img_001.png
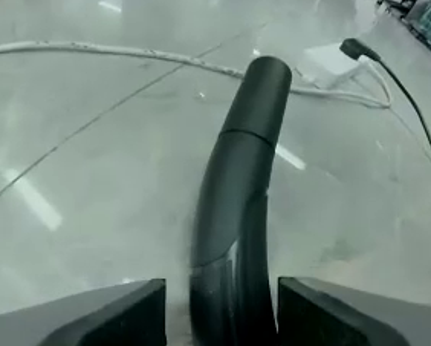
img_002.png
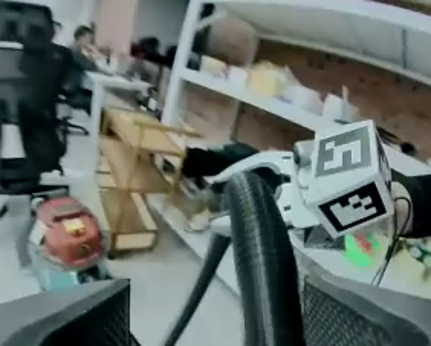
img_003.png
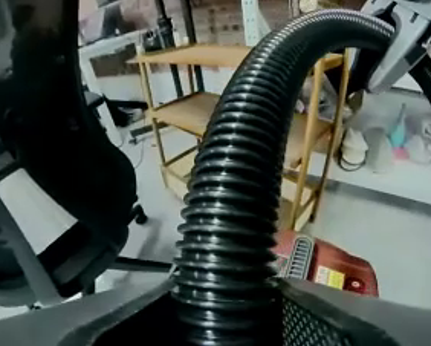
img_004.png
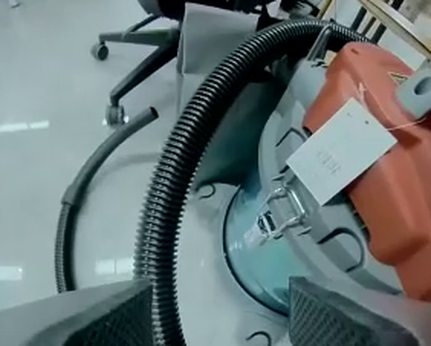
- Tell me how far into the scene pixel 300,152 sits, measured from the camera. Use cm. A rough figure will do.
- ~20cm.
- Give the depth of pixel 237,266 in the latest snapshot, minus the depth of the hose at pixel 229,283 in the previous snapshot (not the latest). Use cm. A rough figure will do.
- 31cm.
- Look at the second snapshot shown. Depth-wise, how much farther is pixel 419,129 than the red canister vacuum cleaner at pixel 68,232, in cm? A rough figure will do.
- ~23cm.
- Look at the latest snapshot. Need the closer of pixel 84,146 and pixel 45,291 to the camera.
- Pixel 45,291.
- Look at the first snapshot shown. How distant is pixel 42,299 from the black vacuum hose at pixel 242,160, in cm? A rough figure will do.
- ~14cm.
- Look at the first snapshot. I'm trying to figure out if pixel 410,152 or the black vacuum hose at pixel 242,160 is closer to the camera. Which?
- The black vacuum hose at pixel 242,160.
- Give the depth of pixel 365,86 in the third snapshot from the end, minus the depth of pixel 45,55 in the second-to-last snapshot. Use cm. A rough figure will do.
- 82cm.
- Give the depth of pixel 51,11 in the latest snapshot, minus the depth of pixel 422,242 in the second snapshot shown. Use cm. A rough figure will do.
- 36cm.
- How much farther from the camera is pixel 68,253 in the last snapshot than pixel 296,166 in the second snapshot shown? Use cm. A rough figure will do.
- 18cm.
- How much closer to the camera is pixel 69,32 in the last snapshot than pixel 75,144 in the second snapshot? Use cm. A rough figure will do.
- 138cm.
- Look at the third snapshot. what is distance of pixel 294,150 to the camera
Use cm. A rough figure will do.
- ~57cm.
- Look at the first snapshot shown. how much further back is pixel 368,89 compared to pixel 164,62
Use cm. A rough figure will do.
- ~10cm.
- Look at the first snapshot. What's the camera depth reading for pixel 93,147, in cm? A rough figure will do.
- ~16cm.
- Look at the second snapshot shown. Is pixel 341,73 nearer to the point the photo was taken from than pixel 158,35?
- Yes.
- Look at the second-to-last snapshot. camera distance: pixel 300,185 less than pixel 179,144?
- Yes.
